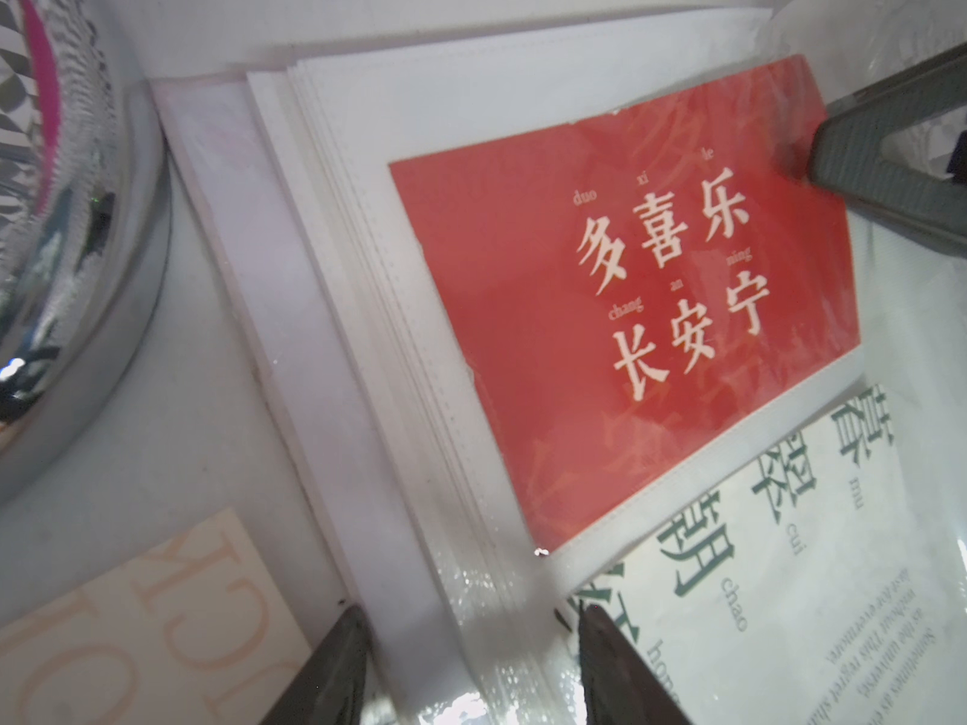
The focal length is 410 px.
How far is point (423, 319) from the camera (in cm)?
10.6
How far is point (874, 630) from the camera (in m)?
0.16
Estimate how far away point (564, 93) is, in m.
0.12
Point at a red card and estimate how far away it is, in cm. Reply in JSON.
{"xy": [639, 250], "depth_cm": 13.0}
